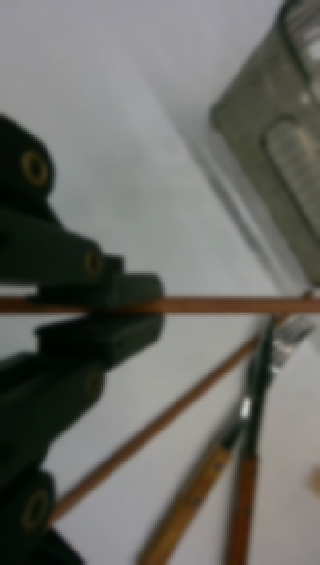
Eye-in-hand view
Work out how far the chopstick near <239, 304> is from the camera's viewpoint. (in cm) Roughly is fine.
9 cm
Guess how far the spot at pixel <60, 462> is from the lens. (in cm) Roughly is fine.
18 cm
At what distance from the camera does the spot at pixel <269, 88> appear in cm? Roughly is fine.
14 cm
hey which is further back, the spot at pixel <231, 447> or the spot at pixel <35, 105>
the spot at pixel <231, 447>
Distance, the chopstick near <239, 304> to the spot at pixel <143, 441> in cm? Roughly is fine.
15 cm
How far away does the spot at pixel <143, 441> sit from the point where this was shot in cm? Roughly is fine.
19 cm
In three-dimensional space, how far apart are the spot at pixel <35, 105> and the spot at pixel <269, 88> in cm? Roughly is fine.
13 cm
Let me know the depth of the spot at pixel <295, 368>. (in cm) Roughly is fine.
22 cm
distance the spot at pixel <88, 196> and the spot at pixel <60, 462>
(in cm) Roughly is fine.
17 cm
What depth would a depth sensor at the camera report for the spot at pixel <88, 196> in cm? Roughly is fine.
18 cm
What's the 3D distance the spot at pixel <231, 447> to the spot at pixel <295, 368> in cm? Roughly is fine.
7 cm
